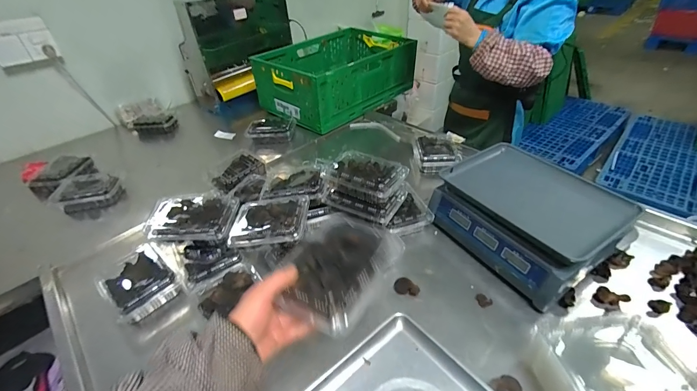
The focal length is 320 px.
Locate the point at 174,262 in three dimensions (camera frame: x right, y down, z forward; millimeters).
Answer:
(-393, 152, 725)

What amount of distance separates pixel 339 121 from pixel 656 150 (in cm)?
186.3

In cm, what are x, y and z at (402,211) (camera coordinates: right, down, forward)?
(13.2, 4.0, 78.7)

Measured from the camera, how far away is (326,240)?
17.66 inches

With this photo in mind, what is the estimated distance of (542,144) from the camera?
6.730 feet

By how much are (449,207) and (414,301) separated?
0.233m

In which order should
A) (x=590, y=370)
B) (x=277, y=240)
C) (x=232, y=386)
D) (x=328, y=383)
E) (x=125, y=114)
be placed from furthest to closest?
(x=125, y=114)
(x=277, y=240)
(x=590, y=370)
(x=328, y=383)
(x=232, y=386)

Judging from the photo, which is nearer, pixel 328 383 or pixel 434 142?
pixel 328 383

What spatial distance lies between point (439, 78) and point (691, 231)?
6.255ft

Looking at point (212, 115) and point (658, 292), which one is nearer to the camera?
point (658, 292)

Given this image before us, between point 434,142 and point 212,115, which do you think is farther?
point 212,115

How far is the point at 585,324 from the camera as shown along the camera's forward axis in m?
0.499

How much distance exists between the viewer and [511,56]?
2.939 ft

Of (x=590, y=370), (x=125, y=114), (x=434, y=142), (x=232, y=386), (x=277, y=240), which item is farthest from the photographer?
(x=125, y=114)

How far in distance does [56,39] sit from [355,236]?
148.6cm

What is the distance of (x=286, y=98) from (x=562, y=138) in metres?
1.816

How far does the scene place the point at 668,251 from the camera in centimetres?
66.7

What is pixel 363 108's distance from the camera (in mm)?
1300

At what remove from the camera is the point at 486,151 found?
2.677 feet

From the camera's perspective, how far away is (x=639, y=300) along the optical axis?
1.986 ft

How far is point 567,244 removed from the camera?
1.884ft

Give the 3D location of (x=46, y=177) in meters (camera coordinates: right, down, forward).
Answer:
(-1.018, -0.061, 1.082)

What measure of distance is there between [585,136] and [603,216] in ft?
6.006
